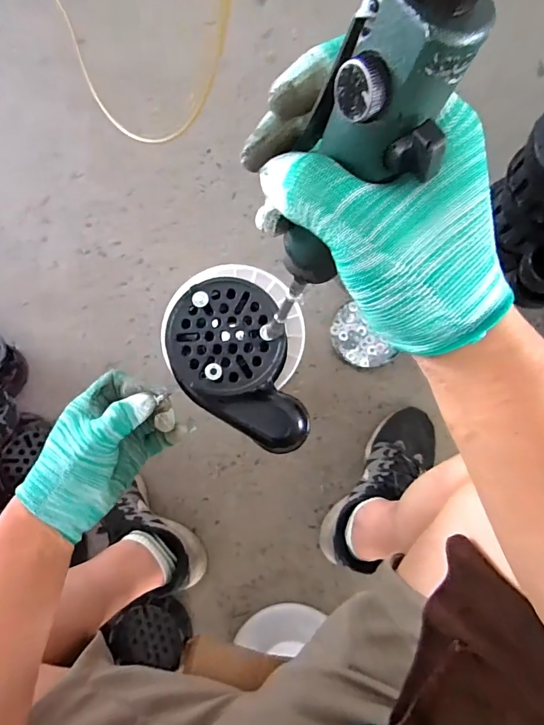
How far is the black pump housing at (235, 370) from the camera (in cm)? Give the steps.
Edges: (261, 270), (262, 448)
Physical size ≈ 21.6 cm
Size in the image = √((262 − 261)² + (448 − 270)²) = 178 px
Focal length ≈ 410 px
Distance = focal length × physical size / size in the image = 410 × 21.6 / 178 = 49.8 cm
